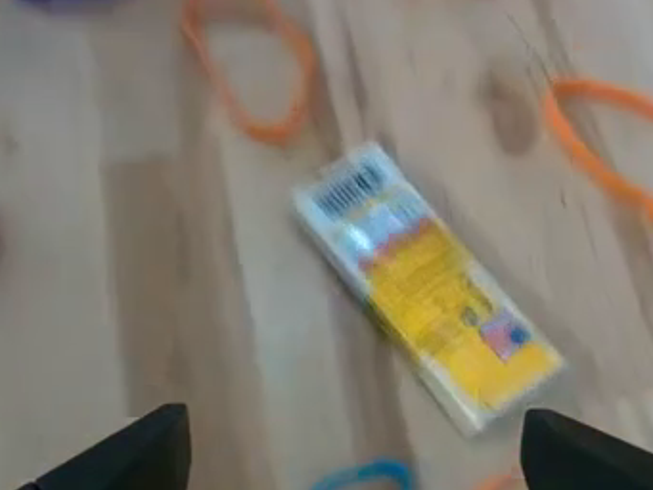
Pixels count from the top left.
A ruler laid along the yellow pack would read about 3.9 inches.
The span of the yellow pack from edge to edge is 1.5 inches.
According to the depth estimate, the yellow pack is 7.8 inches from the camera.
